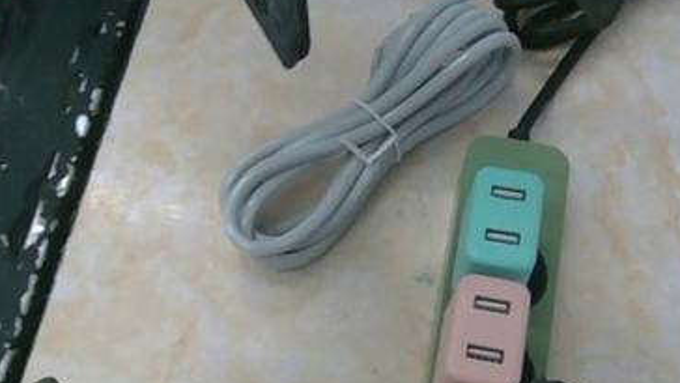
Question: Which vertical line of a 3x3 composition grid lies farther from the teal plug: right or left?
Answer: left

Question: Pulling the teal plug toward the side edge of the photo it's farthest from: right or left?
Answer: left

